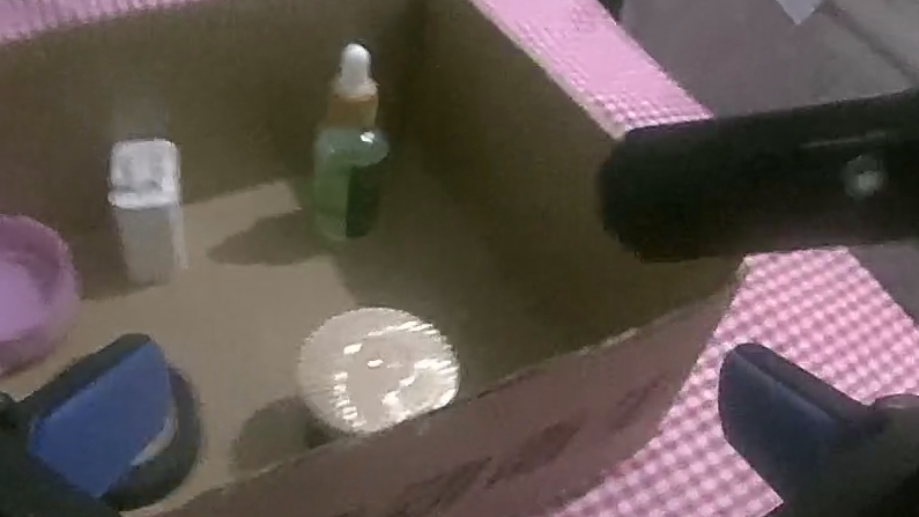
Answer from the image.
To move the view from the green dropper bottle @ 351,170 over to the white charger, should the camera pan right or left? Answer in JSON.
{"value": "left"}
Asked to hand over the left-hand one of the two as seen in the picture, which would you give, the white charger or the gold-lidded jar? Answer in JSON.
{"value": "the white charger"}
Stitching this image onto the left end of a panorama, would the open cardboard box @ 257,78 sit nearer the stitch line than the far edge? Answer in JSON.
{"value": "no"}
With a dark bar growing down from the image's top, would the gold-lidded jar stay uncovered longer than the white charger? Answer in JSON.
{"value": "yes"}
